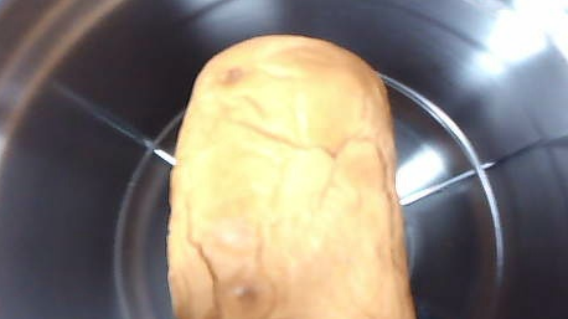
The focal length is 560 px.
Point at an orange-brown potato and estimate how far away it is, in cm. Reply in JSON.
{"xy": [292, 261], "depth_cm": 9.1}
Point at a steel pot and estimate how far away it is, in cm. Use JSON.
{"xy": [20, 273], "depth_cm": 13.1}
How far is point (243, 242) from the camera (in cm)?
9.2
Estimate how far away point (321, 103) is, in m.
0.103
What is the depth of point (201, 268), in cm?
9.3
